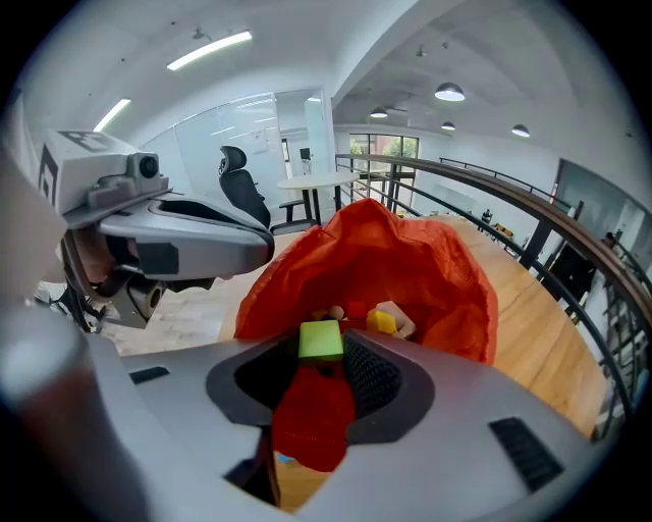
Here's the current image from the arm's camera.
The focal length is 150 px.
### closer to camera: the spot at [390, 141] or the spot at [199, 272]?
The spot at [199, 272]

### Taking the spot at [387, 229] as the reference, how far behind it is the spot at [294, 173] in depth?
532.8 centimeters

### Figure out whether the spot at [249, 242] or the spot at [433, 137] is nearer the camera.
The spot at [249, 242]

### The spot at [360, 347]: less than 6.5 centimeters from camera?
No

